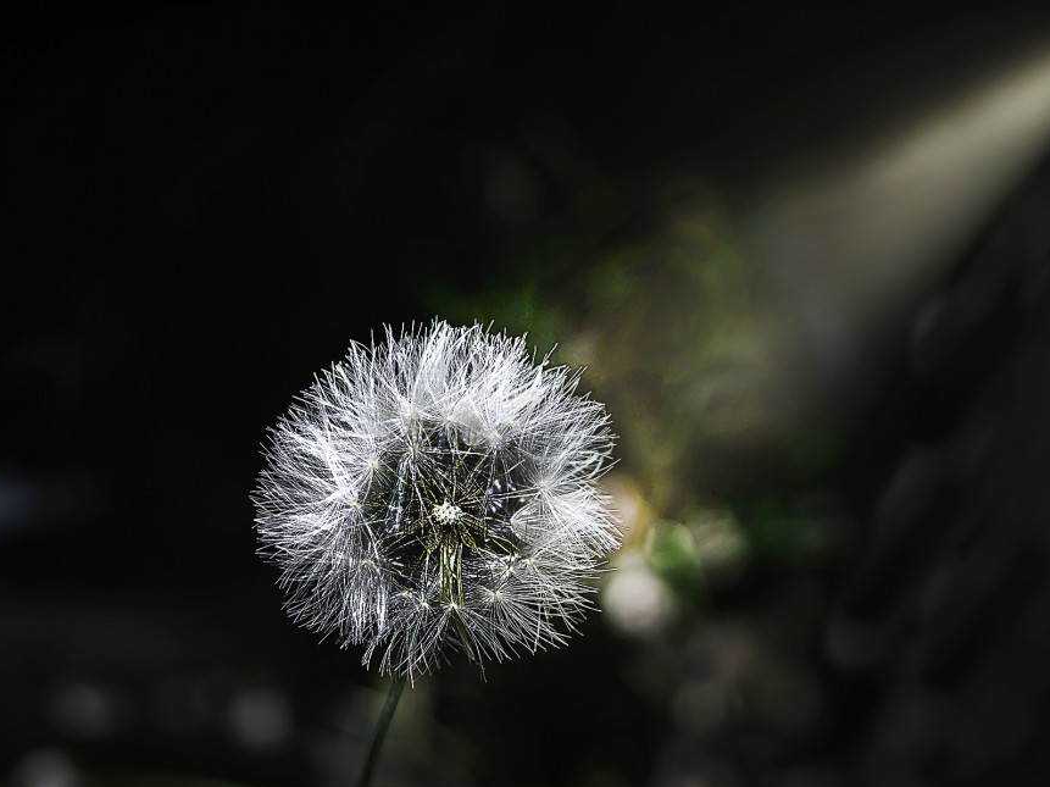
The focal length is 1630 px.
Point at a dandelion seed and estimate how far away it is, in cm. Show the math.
Position in the image: (439, 499)
Endpoints: (262, 542), (610, 456)
Size in pixels = sqrt((610 - 262)**2 + (542 - 456)**2) = 358 px
Real size ~ 4.7 cm
Depth = focal length * real size / size in pixels = 1630 * 4.7 / 358 = 21.4 cm
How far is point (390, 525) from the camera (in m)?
0.211
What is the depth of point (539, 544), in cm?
21.2
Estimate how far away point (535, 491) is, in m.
0.214
